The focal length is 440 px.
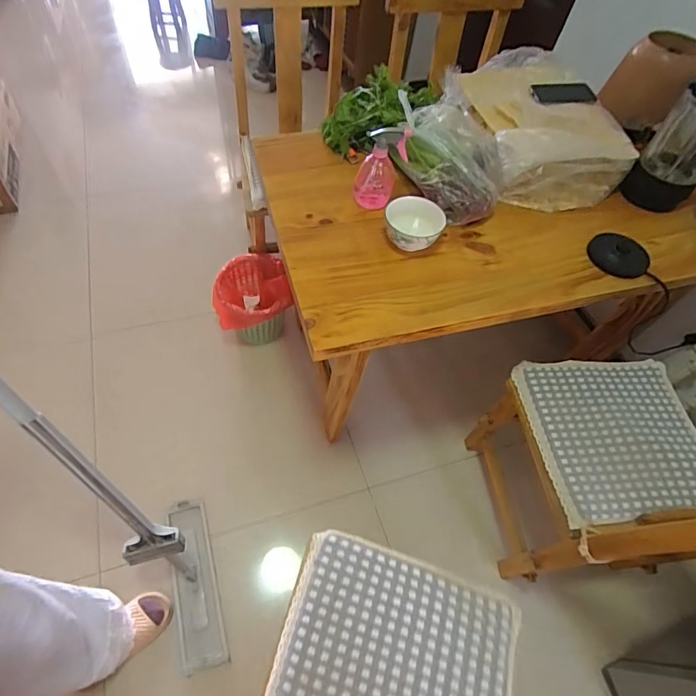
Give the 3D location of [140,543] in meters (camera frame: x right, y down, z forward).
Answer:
(-0.501, 0.466, 1.020)

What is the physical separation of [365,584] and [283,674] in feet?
0.67

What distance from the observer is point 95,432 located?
63.96 inches

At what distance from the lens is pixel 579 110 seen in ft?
3.88

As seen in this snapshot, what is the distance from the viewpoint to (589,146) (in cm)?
108.1

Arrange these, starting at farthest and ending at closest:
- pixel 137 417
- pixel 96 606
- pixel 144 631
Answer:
pixel 137 417 > pixel 144 631 > pixel 96 606

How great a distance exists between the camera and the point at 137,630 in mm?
1096

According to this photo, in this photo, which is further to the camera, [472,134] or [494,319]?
[472,134]

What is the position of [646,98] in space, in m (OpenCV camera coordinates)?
(0.833, -0.708, 1.290)

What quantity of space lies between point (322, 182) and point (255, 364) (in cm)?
84.3

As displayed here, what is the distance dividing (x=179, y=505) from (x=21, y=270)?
121.9cm

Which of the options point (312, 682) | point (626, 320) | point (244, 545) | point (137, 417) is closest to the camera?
point (312, 682)

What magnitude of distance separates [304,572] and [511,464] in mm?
861

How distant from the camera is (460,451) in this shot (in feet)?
4.98

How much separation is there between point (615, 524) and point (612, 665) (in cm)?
53.0

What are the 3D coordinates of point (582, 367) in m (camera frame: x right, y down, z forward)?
(0.606, 0.049, 1.204)

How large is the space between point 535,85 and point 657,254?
1.853 ft

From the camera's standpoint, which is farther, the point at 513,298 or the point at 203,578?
the point at 203,578

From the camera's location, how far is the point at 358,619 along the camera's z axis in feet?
2.67

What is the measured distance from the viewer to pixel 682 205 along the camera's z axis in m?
1.19

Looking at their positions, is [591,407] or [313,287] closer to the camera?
[313,287]

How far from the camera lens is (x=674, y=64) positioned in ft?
3.96

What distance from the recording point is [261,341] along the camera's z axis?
1685mm
